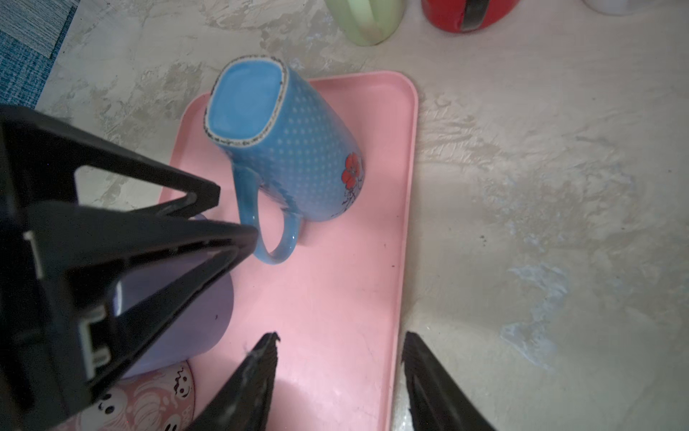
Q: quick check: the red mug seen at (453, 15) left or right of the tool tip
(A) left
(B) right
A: B
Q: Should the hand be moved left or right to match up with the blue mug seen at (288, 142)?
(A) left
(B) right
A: A
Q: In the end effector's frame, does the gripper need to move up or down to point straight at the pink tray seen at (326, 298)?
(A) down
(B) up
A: A
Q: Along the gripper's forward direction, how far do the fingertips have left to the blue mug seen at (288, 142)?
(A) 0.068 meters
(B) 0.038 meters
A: A
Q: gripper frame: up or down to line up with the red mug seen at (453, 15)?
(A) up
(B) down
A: A
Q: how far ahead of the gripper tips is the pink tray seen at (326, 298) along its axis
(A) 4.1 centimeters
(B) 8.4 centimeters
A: B
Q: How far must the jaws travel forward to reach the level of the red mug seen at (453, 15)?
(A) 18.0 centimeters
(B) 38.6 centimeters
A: A
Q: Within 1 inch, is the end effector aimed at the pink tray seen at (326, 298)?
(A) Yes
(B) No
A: B
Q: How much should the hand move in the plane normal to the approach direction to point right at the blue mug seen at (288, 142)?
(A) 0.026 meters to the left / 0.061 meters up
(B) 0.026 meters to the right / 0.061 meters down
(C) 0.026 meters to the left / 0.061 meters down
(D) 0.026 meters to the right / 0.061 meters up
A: A
